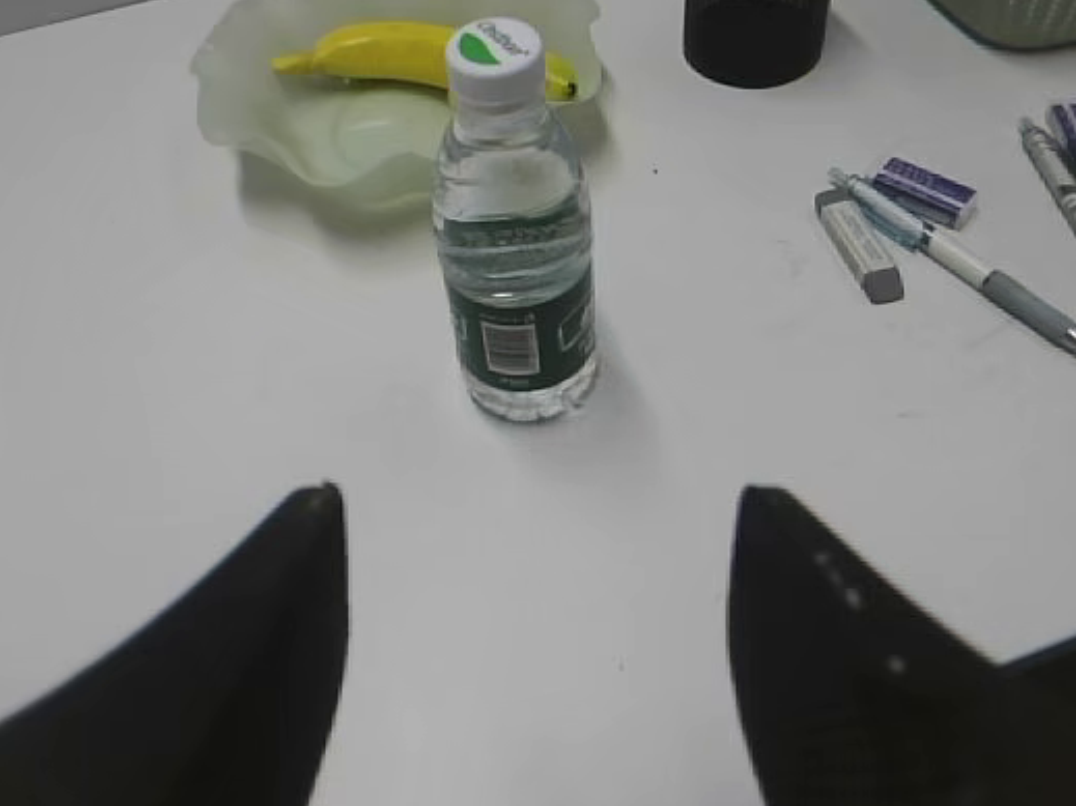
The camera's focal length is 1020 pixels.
Q: Which way should the eraser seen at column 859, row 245 slide to get closer to the centre of the photo, left or right? Format: JSON
A: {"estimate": "left"}
Q: Would light from a torch held at the eraser have to travel left or right across the picture to reach the white cap seen at column 496, row 54? Format: JSON
A: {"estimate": "left"}
Q: If one were laid flat on top of the other, which could completely hide the other from above, the bottle seen at column 508, row 183 or the white cap seen at column 496, row 54? Format: JSON
A: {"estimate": "the bottle"}
Q: Which would hide a larger part of the camera image when carried close to the lens, the white cap seen at column 496, row 54 or the bottle seen at column 508, row 183? Format: JSON
A: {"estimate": "the bottle"}
